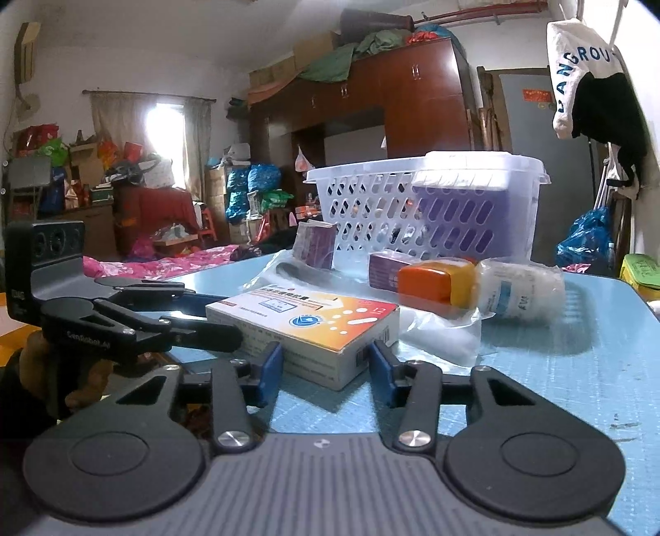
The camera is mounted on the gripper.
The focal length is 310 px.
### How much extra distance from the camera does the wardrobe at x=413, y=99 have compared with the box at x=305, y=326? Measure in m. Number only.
2.15

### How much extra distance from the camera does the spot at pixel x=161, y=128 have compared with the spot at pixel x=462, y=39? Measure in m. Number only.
0.82

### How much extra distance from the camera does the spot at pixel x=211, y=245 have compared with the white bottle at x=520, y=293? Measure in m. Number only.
3.30

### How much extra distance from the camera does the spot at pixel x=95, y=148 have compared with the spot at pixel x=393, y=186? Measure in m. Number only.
1.94

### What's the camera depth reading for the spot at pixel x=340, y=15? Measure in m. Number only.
2.56

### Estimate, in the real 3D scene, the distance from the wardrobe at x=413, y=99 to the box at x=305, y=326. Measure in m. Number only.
2.78

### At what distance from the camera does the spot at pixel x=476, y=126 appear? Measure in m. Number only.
2.27

